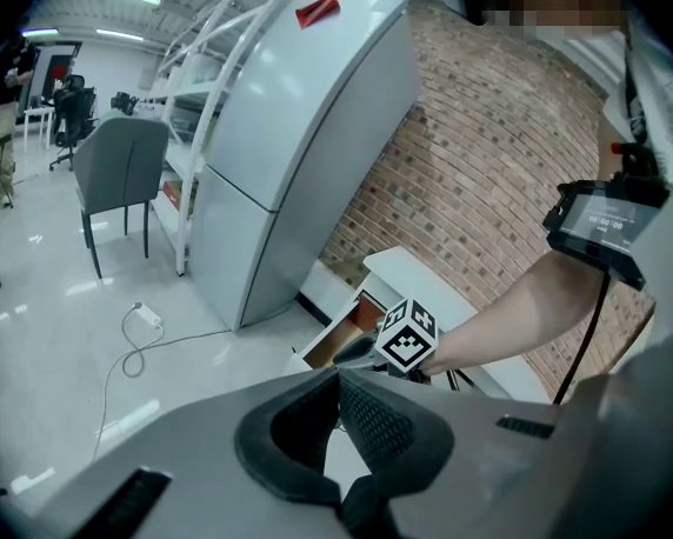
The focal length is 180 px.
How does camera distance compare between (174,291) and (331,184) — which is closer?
(331,184)

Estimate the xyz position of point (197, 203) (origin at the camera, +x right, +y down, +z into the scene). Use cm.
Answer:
(-67.2, -33.3, 71.2)

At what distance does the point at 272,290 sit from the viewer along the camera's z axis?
0.892 metres

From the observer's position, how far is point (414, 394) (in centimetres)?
6.0

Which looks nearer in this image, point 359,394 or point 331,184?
point 359,394

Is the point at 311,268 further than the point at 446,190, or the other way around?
the point at 311,268

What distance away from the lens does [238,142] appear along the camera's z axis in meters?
0.520

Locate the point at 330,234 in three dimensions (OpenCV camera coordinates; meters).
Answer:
(-0.038, -0.206, 1.041)

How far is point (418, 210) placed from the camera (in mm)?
869

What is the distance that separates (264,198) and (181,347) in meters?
0.757

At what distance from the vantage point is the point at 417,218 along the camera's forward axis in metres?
0.880

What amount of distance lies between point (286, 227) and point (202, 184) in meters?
0.475

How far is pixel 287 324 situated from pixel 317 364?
68.7cm

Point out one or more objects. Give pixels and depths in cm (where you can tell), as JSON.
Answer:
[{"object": "grey fridge", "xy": [302, 133], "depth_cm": 41.2}, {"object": "white cable", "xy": [135, 353]}]

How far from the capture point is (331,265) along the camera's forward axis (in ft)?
3.834

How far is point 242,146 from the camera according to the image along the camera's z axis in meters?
0.512

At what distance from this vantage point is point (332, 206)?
83.7 cm

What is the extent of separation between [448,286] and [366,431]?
95.8 cm
